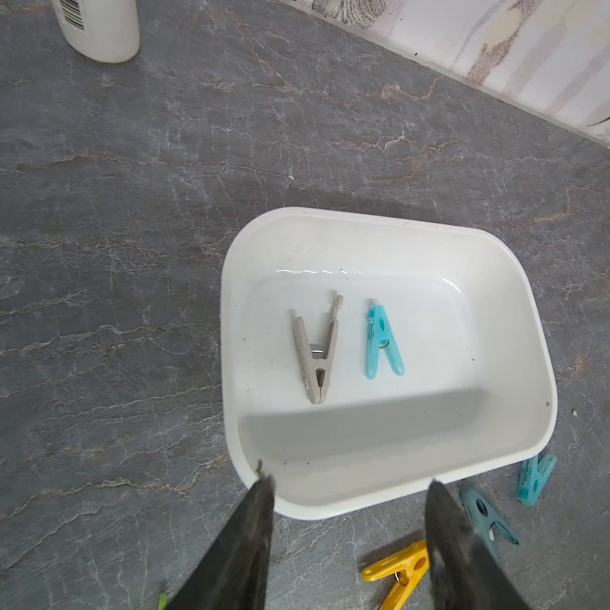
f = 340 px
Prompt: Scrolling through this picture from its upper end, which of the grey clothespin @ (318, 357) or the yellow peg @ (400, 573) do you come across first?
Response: The grey clothespin.

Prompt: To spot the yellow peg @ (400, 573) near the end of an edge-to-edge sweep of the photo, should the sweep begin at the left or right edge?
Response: Left.

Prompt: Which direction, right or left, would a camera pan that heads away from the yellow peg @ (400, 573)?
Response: Left.

